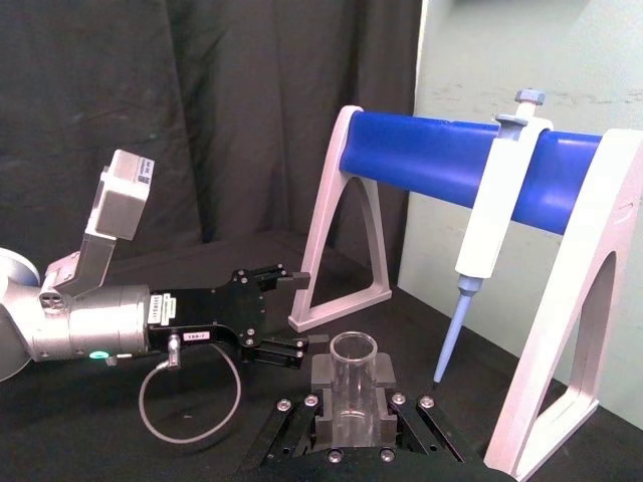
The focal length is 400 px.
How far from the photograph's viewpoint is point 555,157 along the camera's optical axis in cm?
27.9

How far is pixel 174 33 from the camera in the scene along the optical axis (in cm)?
63.6

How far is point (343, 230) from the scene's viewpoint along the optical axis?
38.74 inches

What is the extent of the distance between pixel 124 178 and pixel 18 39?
1.609ft

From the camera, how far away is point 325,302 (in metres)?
0.597

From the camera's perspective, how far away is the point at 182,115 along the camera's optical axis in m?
0.689

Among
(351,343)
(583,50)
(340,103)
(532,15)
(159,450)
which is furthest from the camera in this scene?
(340,103)

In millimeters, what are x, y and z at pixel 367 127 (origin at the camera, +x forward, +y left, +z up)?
(433, -51, 126)

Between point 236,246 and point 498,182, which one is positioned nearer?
point 498,182

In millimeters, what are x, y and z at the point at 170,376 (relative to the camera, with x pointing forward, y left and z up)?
(436, 166, -149)

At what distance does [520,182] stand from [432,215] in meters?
0.678

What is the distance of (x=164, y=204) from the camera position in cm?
73.0

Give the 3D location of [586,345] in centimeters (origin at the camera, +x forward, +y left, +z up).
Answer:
(35.5, -24.1, -9.5)

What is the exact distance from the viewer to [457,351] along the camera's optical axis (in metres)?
0.489

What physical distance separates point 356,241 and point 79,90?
0.636 meters

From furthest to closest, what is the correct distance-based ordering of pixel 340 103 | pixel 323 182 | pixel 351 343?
pixel 340 103 > pixel 323 182 > pixel 351 343

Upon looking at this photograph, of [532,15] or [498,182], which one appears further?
[532,15]

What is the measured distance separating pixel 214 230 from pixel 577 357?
66.0 centimetres

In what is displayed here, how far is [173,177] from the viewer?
28.31 inches

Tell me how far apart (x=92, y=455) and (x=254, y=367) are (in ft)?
0.564

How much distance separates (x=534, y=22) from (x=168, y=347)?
29.02 inches

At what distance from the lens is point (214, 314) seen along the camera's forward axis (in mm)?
343

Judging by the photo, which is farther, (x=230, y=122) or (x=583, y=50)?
(x=230, y=122)
